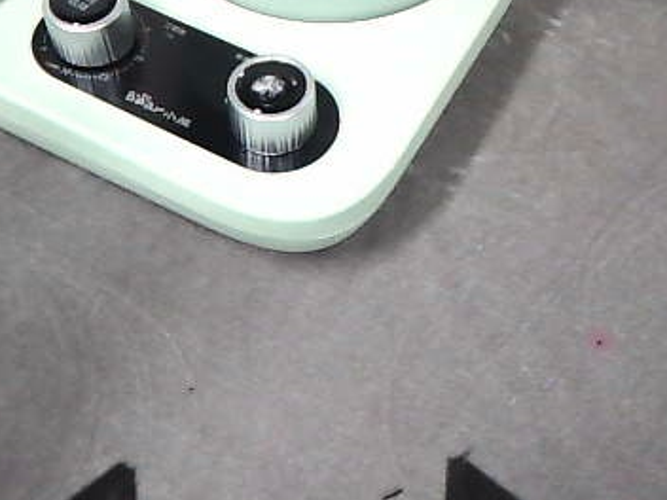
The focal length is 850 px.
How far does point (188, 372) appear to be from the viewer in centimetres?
33.6

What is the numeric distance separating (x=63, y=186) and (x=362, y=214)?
144 millimetres

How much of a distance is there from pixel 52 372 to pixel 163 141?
4.03 inches

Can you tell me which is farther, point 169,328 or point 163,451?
point 169,328

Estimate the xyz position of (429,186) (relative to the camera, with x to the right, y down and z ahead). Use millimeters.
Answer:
(43, -28, 387)

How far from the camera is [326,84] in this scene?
0.34 metres

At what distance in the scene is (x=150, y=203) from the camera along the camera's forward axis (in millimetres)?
377

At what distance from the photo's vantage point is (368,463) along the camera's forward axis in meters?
0.32

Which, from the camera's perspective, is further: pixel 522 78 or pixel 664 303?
pixel 522 78

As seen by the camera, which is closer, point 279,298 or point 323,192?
point 323,192

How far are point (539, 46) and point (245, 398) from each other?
232 mm

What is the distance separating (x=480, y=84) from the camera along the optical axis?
41.9cm

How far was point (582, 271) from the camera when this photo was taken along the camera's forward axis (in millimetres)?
366

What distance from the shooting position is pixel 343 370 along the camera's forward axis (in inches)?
13.36

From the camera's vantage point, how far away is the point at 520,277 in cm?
36.4

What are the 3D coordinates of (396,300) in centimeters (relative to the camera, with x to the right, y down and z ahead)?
(2.6, 2.1, 35.7)

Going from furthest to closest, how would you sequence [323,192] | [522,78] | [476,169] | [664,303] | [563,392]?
1. [522,78]
2. [476,169]
3. [664,303]
4. [563,392]
5. [323,192]

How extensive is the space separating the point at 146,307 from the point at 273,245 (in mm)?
63

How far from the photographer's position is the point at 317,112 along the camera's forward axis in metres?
0.33

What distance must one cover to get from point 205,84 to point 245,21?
39 mm

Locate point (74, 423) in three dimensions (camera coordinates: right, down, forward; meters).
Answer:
(-0.100, 0.067, 0.323)

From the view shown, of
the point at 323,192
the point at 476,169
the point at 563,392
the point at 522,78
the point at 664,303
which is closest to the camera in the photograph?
the point at 323,192

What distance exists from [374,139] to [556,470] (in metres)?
0.14
